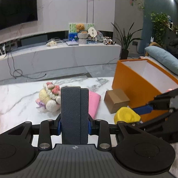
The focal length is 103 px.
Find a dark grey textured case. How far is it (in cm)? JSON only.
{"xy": [74, 113], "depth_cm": 10.4}
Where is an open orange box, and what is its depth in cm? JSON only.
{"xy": [139, 85], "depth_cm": 23.6}
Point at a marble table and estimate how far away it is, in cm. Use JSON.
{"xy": [13, 95], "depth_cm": 33.0}
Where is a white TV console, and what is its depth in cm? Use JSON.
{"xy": [47, 57], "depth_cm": 115.7}
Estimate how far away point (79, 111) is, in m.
0.104
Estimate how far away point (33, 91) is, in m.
0.352
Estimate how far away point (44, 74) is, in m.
1.210
